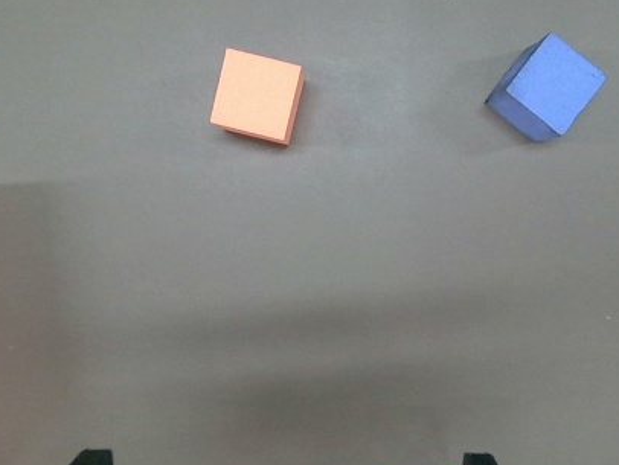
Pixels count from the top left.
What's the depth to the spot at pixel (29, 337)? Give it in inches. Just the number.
21.2

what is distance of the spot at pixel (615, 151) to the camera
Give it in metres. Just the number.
0.518

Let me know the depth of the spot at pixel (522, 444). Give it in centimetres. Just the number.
54.0

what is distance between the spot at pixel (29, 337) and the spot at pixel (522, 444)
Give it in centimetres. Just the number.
46.3

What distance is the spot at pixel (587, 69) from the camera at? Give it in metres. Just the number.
0.451

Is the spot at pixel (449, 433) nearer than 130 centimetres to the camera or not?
Yes

